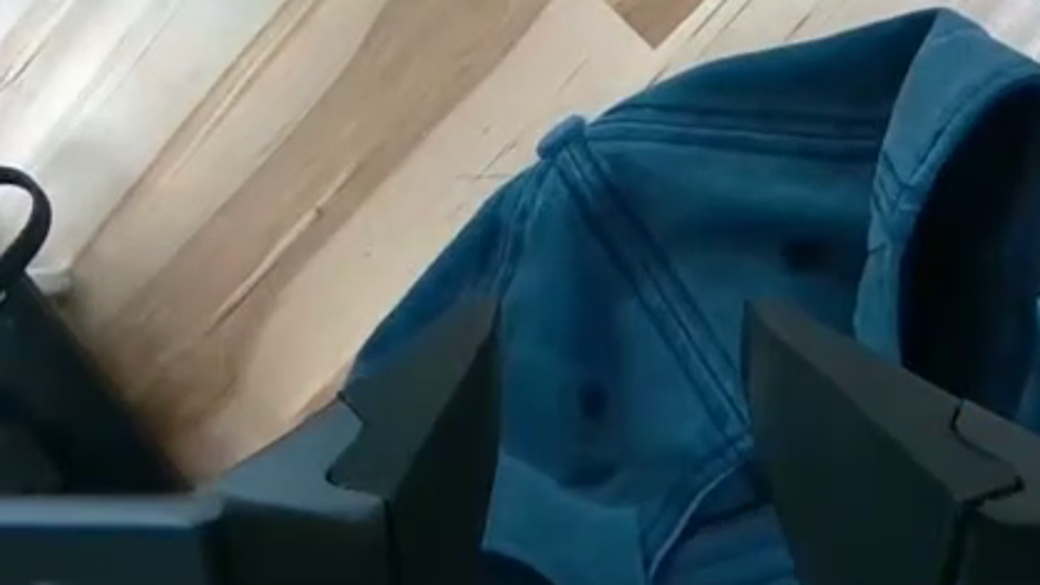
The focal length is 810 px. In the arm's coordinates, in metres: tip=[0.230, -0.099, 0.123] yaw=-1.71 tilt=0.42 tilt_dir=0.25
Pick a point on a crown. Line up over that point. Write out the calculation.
Crown: pixel (630, 469)
Going straight down, the gripper lands at: (669, 282)
Error right in the picture ≈ -0.011 m
Error up in the picture ≈ -0.052 m
Picture right, in the arm's axes = (cos(yaw), sin(yaw)) = (cos(-1.71), sin(-1.71)) = (-0.139, -0.990)
Picture up, in the arm's axes = (-sin(yaw), cos(yaw)) = (0.990, -0.139)
Move = error right * picture right + error up * picture up = -0.011 * (-0.139, -0.990) + (-0.052) * (0.990, -0.139) = (-0.050, 0.018) m
New position = tip + move = (0.230, -0.099) + (-0.050, 0.018) = (0.180, -0.081) m
Distance to move = sqrt((-0.050)^2 + 0.018^2) = 0.053 m
Lined up before the move (within 0.02 m)? 0.053 >= 0.02, so no
